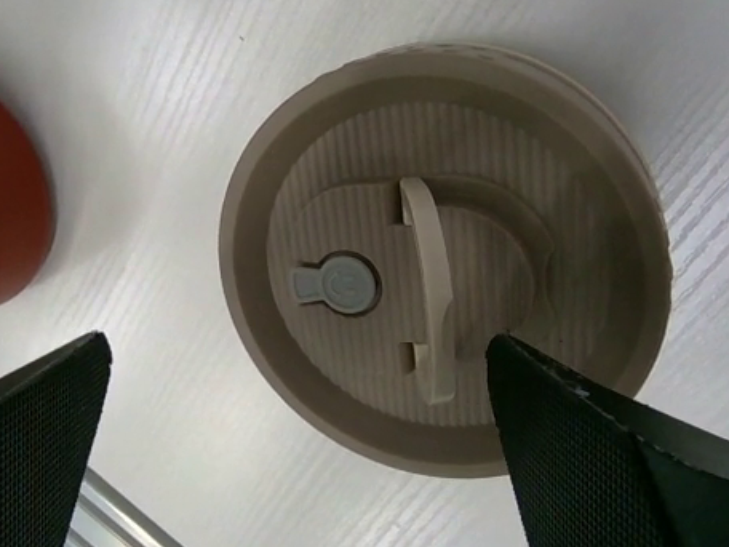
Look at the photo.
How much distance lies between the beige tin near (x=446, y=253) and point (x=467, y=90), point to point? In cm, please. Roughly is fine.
It's about 4 cm.

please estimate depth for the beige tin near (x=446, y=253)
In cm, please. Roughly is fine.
15 cm or so.

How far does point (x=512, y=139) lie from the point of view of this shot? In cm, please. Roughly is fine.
Its depth is about 15 cm.

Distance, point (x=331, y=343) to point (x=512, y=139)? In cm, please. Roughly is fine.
The distance is about 7 cm.

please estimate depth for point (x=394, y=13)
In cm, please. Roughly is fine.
About 20 cm.

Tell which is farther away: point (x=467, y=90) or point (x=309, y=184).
Point (x=309, y=184) sits farther back.

